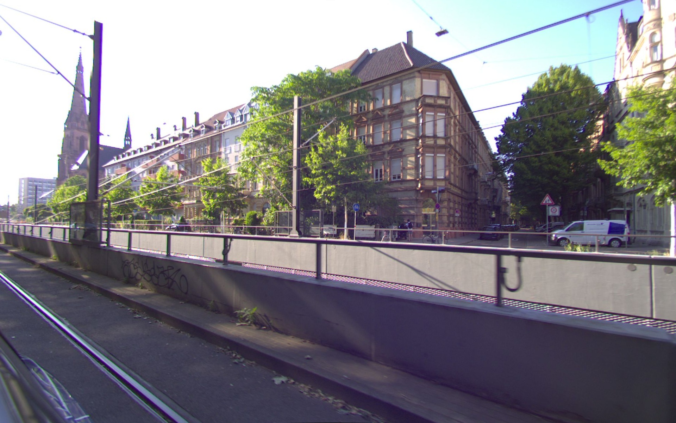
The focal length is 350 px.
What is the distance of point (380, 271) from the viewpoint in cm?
1267

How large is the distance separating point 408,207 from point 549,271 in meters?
24.0

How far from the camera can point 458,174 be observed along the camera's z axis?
40.7 metres

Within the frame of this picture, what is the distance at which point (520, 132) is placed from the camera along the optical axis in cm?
3775

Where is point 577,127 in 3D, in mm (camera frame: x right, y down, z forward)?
(24947, -8193, 35814)

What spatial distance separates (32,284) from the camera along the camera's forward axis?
8249 mm

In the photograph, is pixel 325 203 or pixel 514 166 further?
pixel 514 166

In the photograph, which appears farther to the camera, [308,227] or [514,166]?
[514,166]

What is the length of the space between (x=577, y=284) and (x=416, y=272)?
445cm

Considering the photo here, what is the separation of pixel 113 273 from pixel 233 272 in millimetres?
10952

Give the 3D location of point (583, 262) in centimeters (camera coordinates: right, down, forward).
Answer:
(625, 125, 874)

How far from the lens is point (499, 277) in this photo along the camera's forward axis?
10006mm

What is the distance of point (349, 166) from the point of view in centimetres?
2578

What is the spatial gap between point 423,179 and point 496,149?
14.7 m

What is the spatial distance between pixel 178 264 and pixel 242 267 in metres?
7.02

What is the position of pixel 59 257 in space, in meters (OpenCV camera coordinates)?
(-8.88, 1.49, 11.42)

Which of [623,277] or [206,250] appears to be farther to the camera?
[206,250]

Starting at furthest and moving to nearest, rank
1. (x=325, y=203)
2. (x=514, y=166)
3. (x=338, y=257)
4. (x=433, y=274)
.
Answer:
(x=514, y=166), (x=325, y=203), (x=338, y=257), (x=433, y=274)

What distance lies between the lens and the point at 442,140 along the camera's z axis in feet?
106

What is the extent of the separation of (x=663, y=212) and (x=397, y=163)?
65.7 ft

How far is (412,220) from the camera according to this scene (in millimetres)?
32813

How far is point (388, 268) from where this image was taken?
41.0ft

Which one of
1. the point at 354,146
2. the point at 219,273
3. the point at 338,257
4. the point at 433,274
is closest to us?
the point at 433,274
